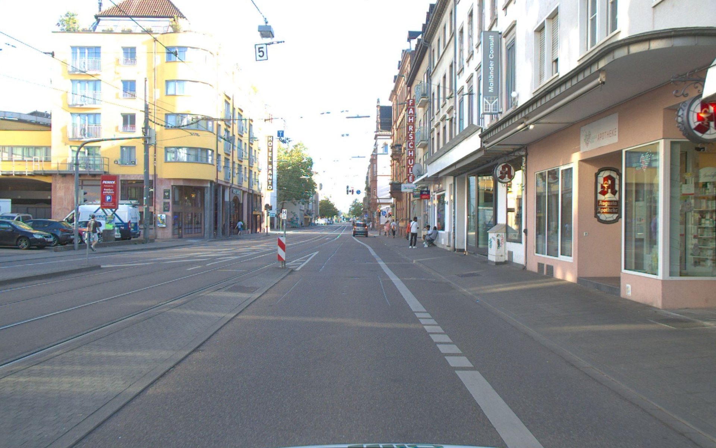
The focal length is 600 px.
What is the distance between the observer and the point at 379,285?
14.8 meters

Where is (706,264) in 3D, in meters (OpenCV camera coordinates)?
(7.00, 0.86, 12.31)

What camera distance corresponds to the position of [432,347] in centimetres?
755

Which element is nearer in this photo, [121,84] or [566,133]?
[566,133]

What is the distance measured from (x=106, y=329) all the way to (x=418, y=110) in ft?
134

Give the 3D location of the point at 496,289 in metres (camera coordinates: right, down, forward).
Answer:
(3.04, 1.50, 13.85)

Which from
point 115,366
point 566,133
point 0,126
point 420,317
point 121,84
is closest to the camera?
point 115,366

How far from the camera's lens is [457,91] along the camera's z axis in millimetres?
30314

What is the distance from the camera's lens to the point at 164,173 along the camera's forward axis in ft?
170

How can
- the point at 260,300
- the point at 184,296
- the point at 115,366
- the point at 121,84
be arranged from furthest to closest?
the point at 121,84
the point at 184,296
the point at 260,300
the point at 115,366

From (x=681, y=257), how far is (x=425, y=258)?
16.1m

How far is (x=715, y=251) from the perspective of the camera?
35.2ft

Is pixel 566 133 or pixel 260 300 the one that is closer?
pixel 260 300

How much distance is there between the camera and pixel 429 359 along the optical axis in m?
6.78

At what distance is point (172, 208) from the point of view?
52.3 metres

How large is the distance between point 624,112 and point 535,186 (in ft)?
19.0

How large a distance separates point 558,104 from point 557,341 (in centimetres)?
477

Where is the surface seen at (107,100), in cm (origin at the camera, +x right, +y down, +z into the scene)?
(-2207, -982, 5187)

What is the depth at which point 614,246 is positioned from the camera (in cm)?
1375

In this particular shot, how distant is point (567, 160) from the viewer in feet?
47.8

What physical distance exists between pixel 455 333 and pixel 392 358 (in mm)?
1841

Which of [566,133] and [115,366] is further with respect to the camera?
[566,133]

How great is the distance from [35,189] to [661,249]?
6050 cm
